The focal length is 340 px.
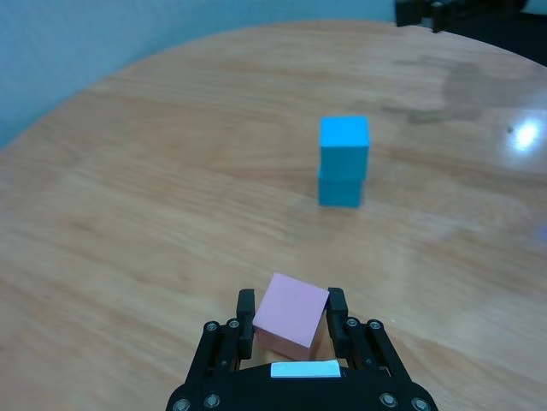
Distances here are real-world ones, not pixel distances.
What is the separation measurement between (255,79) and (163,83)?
0.379 feet

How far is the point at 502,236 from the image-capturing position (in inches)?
8.54

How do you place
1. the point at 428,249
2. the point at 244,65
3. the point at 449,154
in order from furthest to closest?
the point at 244,65 > the point at 449,154 > the point at 428,249

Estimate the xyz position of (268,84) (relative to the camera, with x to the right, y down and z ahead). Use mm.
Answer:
(-1, -138, 370)

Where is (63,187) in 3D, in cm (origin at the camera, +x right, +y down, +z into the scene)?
(-19.0, -1.9, 30.8)

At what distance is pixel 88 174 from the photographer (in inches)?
12.39

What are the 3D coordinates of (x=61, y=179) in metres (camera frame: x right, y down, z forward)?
(-0.197, -0.028, 0.315)

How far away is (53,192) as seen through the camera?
305 mm

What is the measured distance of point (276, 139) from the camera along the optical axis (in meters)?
0.309

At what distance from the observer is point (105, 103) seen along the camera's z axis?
0.395 m

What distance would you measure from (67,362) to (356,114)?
29.8cm

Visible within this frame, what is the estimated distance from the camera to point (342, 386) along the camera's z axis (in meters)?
0.099

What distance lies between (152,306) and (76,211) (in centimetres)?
12.7

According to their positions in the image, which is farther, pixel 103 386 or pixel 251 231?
pixel 251 231

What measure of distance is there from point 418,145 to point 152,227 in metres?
0.228

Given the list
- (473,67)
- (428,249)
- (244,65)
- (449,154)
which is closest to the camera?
(428,249)

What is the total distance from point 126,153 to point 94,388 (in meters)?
0.211

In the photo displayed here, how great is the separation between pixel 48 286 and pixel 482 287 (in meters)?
0.290

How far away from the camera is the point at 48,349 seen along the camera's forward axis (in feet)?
0.686

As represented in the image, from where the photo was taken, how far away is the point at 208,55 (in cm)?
43.6

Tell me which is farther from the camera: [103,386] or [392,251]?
[392,251]

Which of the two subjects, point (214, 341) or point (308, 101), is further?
point (308, 101)

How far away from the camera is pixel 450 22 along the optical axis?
0.705 ft
